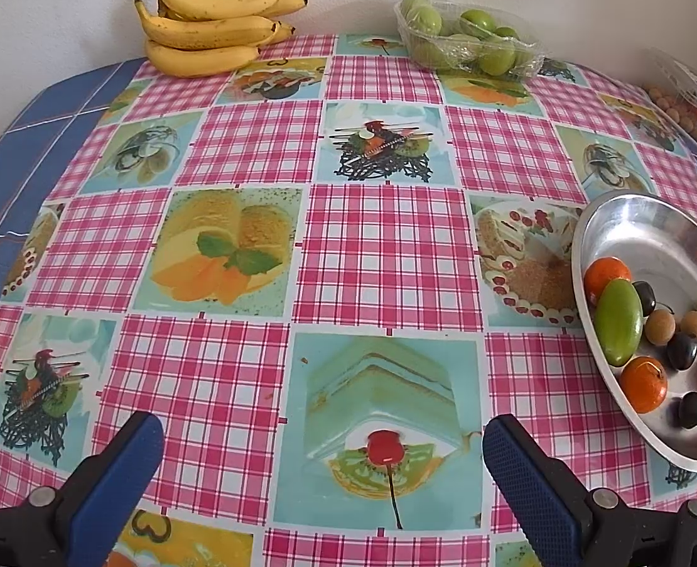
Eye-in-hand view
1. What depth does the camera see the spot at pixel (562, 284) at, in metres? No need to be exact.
Close to 0.26 metres.
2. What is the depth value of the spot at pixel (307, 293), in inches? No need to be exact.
It's about 10 inches away.
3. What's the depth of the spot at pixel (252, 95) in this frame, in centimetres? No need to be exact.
Approximately 39 centimetres.
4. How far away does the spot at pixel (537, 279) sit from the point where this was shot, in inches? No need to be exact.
About 10 inches from the camera.
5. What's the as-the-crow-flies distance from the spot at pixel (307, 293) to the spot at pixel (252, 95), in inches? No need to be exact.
My estimate is 11 inches.
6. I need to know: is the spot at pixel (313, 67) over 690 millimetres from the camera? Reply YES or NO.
NO
